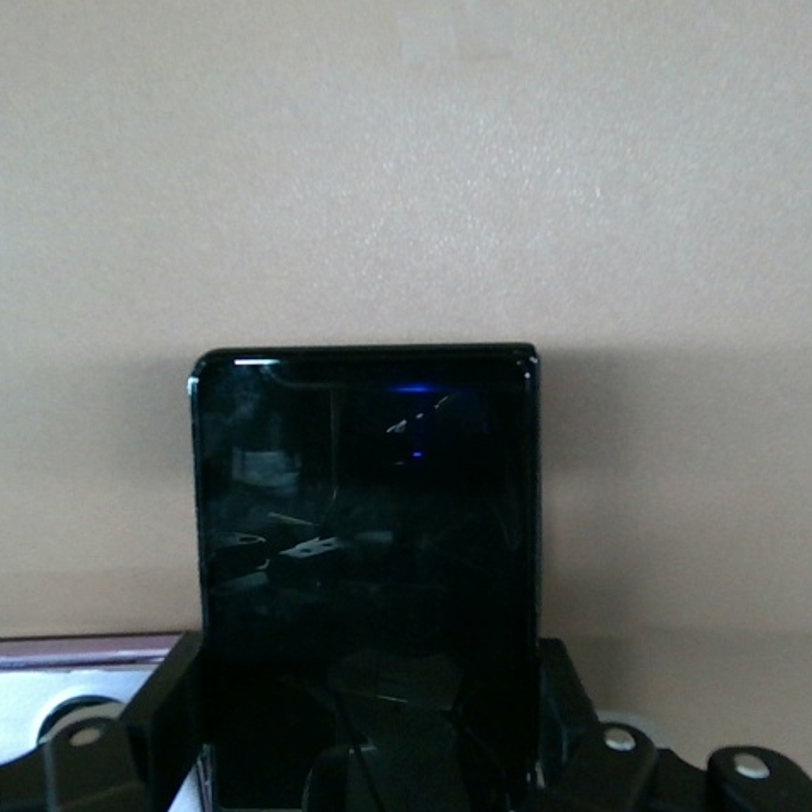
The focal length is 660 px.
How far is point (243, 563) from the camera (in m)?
0.137
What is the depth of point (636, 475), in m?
0.151
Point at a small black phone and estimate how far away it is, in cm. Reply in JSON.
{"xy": [368, 477], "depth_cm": 13.2}
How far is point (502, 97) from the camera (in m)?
0.141
